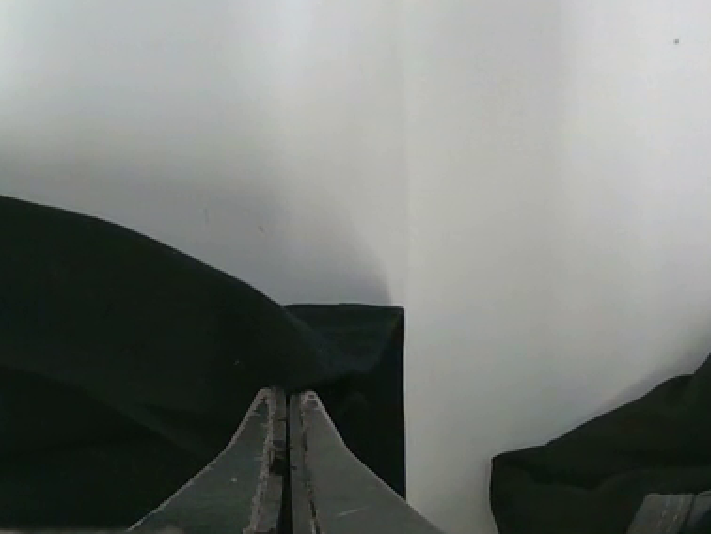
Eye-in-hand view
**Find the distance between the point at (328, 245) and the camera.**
10.1 in

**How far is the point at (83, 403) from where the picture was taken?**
9.0 in

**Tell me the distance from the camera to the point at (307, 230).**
10.1 in

